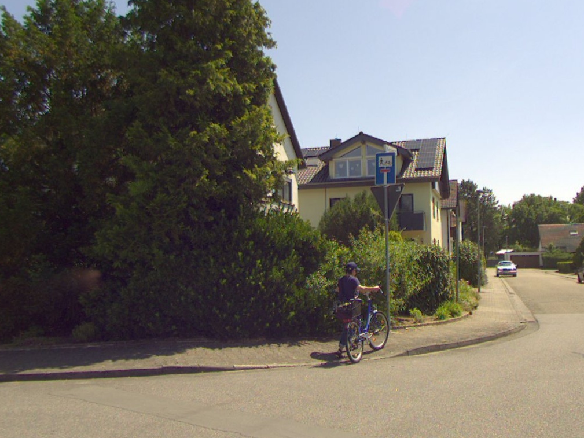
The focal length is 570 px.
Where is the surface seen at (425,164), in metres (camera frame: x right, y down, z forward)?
(8.58, -3.38, 36.91)

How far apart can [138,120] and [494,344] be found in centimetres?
730

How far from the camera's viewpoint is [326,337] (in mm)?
10346

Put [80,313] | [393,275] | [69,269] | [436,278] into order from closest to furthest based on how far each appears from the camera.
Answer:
[69,269]
[80,313]
[393,275]
[436,278]

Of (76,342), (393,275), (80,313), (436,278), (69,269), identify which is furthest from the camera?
(436,278)

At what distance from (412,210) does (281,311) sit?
26.4m

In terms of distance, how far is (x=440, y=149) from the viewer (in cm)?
3906

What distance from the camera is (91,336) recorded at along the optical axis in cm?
973

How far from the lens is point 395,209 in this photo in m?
35.8

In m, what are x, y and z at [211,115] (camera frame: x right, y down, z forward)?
(-1.50, -1.85, 10.72)

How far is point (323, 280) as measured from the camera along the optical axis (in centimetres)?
1065

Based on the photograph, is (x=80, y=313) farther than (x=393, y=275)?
No

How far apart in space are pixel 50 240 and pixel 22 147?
1.82m

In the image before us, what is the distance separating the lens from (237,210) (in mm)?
10440

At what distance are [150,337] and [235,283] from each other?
1682mm

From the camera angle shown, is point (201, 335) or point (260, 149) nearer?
point (201, 335)

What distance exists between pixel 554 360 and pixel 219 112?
703 centimetres

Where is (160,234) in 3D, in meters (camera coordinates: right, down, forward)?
(-2.30, 0.25, 9.95)

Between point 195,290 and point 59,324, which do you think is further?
point 59,324

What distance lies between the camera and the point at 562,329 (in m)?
11.8

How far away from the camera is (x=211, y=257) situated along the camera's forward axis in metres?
9.93

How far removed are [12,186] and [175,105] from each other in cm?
413

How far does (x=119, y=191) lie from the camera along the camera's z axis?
1072 cm
